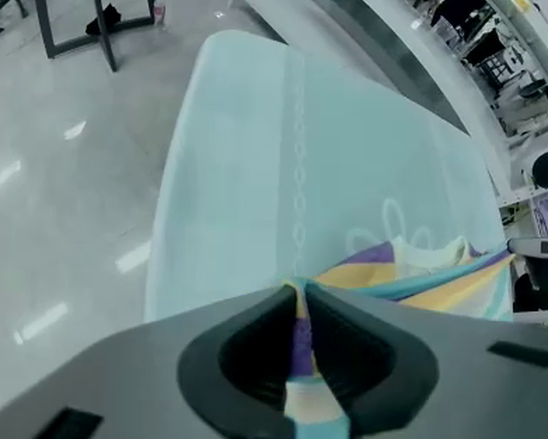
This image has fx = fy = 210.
In the real scene, the spot at (394, 220) and the spot at (401, 118) are separated by 6.9 inches, point to point.
The actual distance between the spot at (317, 251) and the spot at (208, 180) is close to 4.2 inches.
Comparing the spot at (171, 195) and the spot at (380, 48), the smaller distance from the camera belongs to the spot at (171, 195).
